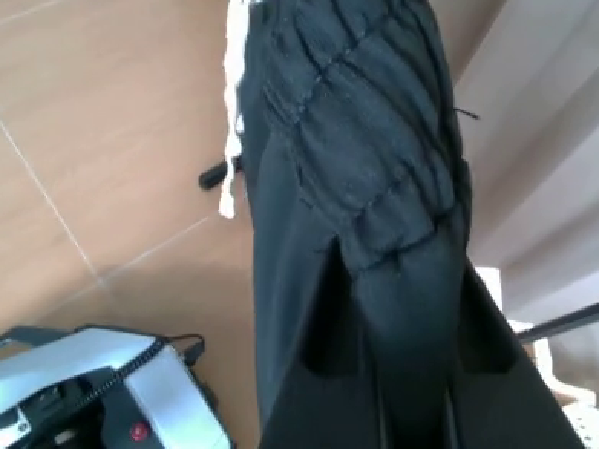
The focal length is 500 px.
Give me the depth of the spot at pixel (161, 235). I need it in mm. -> Around 1356 mm.
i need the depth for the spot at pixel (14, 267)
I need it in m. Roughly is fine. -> Around 1.26 m.
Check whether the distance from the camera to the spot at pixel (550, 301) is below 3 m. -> Yes.
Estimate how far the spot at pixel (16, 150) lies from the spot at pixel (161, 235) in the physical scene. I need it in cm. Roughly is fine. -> Around 44 cm.
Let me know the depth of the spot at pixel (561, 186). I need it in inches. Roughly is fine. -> Around 37 in.
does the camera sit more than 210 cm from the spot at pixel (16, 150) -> No.
